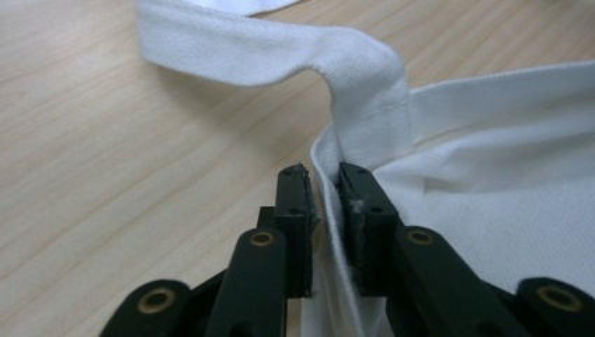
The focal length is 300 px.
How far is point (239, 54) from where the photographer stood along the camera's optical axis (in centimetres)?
10.6

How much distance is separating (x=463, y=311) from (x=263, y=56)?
0.090m

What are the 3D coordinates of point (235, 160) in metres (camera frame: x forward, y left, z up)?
(0.124, 0.025, 0.003)

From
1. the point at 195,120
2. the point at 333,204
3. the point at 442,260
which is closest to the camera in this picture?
the point at 442,260

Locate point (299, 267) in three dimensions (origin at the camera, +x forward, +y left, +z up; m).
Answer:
(0.081, -0.001, -0.027)

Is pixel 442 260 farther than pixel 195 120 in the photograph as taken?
No

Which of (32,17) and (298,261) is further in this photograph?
(32,17)

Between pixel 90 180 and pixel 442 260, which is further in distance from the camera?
pixel 90 180

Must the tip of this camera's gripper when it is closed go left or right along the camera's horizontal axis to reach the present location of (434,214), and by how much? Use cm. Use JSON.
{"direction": "right", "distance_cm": 5.1}

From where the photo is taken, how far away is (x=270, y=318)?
0.052 metres

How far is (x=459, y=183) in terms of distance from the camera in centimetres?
14.0

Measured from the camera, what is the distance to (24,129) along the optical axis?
0.119 m

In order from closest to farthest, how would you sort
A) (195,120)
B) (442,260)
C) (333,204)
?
1. (442,260)
2. (333,204)
3. (195,120)

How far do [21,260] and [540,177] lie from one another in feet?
0.719

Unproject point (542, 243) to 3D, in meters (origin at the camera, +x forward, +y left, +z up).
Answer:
(0.129, -0.106, -0.033)

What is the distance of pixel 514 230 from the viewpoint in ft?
0.435

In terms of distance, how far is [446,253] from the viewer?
0.220 feet

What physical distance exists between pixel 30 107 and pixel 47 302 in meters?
0.078

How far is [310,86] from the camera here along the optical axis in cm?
14.5

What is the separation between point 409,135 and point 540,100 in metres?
0.071

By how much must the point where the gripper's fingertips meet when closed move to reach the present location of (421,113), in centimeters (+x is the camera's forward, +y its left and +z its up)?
(1.3, -4.1, 2.9)

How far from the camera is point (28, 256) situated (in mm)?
101

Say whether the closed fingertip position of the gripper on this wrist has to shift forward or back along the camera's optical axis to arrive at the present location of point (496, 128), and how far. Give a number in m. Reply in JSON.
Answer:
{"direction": "forward", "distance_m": 0.029}

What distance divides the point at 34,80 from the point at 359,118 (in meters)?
0.136

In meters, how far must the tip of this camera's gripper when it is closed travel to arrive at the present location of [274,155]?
0.024

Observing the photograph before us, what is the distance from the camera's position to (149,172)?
11.6 cm

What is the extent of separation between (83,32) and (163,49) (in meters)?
0.049
